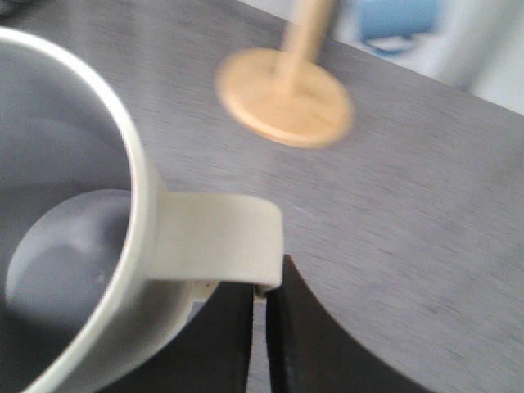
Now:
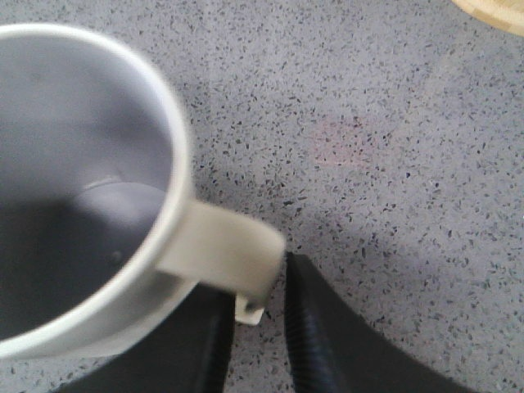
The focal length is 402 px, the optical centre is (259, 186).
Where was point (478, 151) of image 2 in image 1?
hidden
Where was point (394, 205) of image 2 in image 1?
hidden
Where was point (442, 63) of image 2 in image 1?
[228, 156]
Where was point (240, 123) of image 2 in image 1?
hidden
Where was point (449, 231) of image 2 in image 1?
hidden
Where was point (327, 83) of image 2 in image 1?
hidden
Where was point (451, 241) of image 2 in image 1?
hidden
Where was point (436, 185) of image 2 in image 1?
hidden
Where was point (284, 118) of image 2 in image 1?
hidden
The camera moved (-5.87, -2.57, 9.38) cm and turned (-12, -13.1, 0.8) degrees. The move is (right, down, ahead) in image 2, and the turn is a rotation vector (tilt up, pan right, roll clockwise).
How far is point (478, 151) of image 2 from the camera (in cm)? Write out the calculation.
Match in image 1: hidden, so can't triangulate
Depth ≈ 21.9 cm
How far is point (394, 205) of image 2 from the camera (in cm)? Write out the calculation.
Match in image 1: hidden, so can't triangulate
Depth ≈ 20.2 cm
